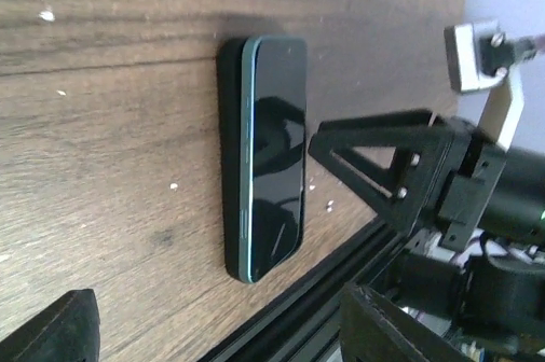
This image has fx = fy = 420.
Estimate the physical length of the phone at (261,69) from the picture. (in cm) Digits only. 14.5
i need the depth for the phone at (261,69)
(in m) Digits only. 0.236
